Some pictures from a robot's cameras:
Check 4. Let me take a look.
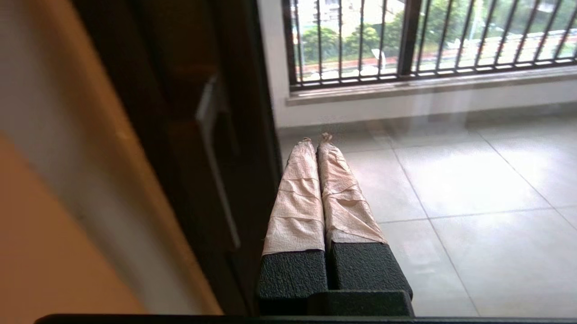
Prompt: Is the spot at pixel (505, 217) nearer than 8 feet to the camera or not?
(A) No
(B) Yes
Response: B

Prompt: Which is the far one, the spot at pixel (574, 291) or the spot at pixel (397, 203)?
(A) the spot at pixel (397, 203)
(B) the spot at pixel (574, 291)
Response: A

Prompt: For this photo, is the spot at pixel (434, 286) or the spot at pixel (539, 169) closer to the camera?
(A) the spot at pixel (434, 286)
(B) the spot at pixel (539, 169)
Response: A

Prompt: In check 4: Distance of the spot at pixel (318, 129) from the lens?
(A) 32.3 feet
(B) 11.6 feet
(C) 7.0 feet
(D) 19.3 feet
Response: C

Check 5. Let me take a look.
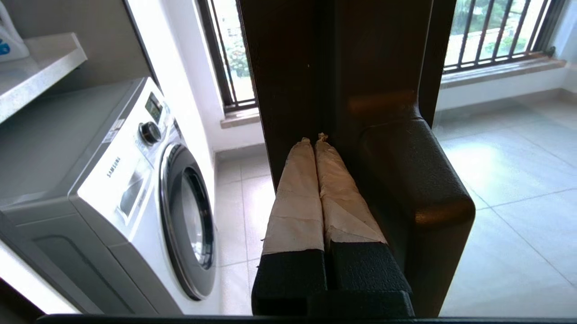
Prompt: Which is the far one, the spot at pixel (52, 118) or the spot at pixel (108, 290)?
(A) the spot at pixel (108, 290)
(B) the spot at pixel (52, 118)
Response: B

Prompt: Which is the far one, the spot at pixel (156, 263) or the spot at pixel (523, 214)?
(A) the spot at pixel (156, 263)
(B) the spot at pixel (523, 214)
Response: B

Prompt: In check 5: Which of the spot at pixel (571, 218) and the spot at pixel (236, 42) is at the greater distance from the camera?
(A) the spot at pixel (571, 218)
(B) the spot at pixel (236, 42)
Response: B

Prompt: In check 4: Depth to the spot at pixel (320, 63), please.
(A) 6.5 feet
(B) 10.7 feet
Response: A

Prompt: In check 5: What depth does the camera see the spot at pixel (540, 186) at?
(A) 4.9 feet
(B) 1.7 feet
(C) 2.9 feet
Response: A

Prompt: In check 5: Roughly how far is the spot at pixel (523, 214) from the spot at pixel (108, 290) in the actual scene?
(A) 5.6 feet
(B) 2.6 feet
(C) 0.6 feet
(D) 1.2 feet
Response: A

